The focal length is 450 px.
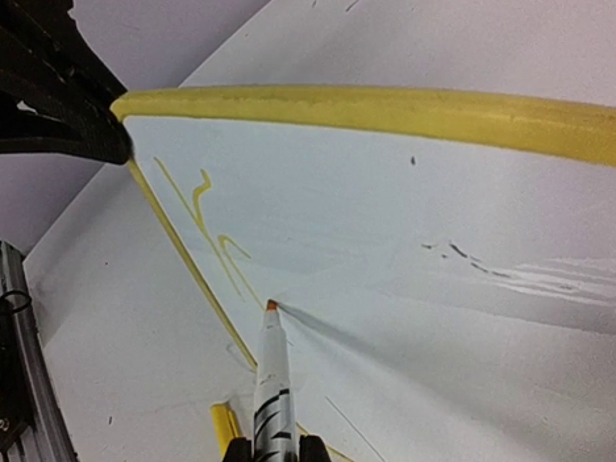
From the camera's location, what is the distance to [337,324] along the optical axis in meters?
0.119

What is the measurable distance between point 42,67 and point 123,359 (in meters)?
0.303

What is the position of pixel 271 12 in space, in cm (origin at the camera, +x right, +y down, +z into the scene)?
(-4.5, -29.0, 55.4)

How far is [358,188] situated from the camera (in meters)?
0.076

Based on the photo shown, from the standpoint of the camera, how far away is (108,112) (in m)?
0.126

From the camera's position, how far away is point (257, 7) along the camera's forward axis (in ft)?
1.945

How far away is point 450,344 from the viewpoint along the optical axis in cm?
9.1

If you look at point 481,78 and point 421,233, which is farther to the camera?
point 481,78

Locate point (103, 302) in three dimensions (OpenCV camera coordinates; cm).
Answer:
(-20.0, 7.0, 40.9)

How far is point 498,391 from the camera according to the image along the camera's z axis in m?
0.092

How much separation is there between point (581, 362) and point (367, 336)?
5.6cm

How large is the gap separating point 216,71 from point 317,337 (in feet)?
1.567

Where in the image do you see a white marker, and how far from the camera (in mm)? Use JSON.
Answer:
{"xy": [273, 388], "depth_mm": 106}

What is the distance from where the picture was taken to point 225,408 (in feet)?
0.941

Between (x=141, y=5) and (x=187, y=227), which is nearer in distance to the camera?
(x=187, y=227)

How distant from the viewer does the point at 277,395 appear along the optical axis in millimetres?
104

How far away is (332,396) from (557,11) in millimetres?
382

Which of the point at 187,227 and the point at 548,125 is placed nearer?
the point at 548,125
